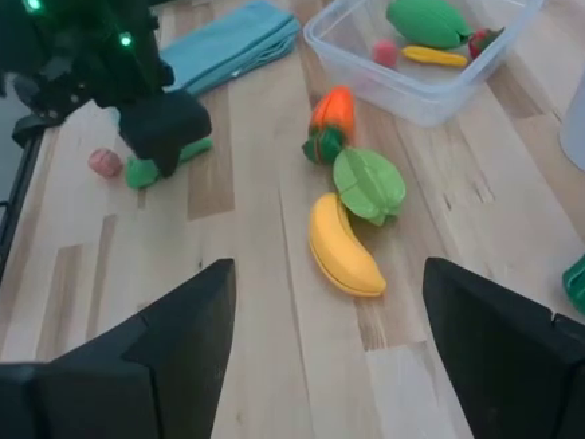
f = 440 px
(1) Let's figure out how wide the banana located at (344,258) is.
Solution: roughly 34 mm
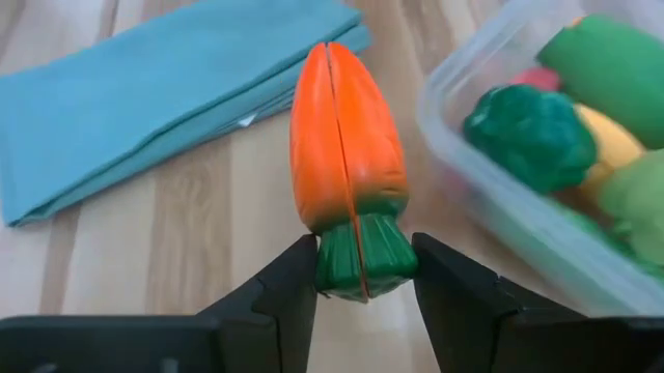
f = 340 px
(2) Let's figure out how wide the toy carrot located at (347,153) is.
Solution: roughly 34 mm
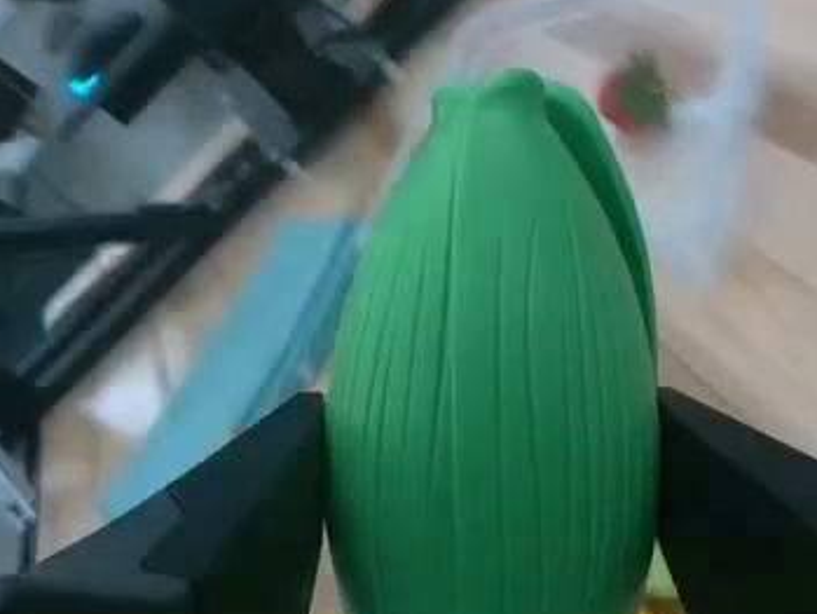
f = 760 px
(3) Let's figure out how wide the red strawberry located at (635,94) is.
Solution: roughly 33 mm
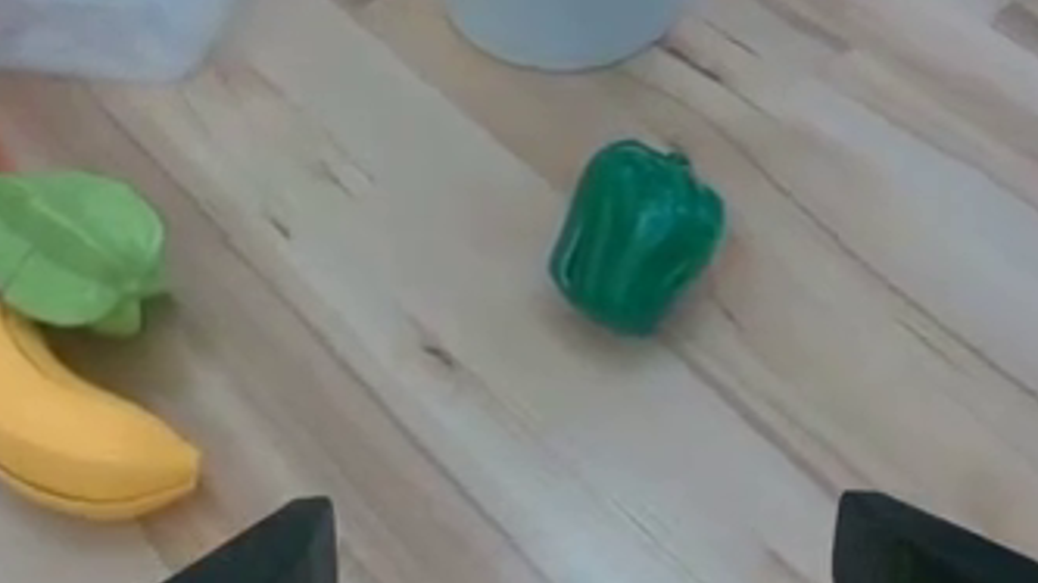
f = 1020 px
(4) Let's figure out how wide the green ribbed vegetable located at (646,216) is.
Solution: roughly 44 mm
